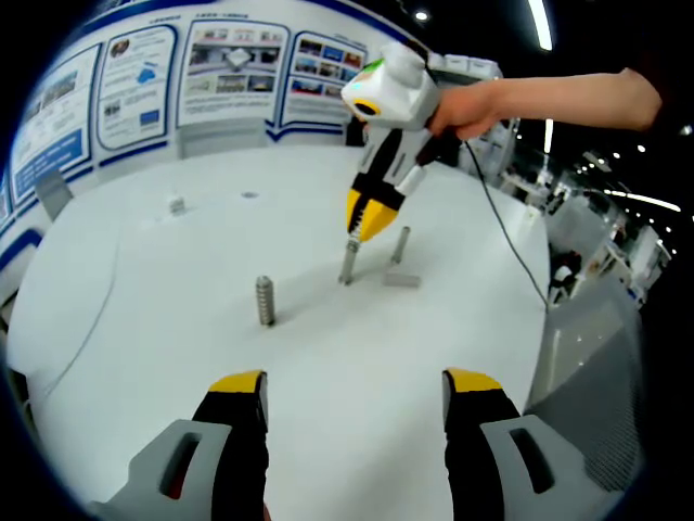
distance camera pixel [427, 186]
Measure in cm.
81.2
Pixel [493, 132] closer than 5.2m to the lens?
Yes
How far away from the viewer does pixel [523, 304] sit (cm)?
32.0
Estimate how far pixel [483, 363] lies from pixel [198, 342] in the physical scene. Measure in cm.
30.6
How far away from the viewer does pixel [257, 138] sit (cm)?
89.4
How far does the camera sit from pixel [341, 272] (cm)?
28.7
